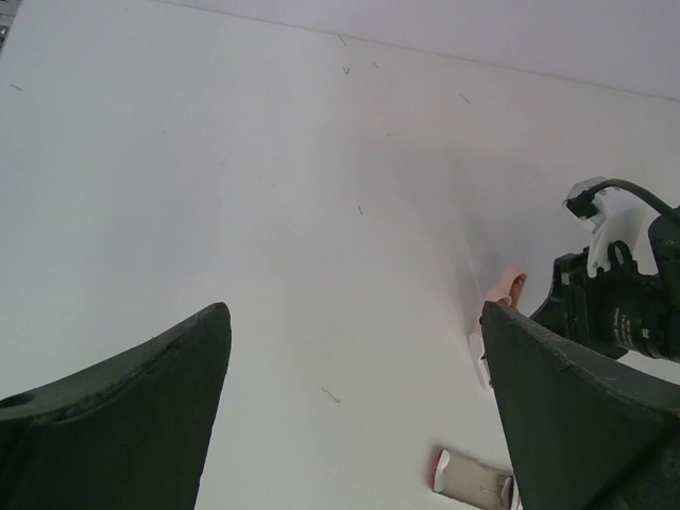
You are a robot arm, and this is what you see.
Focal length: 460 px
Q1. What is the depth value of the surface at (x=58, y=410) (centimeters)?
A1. 6.9 cm from the camera.

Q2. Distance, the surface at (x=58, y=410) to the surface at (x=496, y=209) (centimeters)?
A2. roughly 57.8 cm

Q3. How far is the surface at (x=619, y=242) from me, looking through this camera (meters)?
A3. Depth: 0.353 m.

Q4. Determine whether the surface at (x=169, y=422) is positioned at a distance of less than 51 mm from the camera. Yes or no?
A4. no

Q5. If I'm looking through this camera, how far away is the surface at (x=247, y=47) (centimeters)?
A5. 60.9 cm.

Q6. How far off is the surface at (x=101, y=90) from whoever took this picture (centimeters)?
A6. 52.4 cm from the camera.

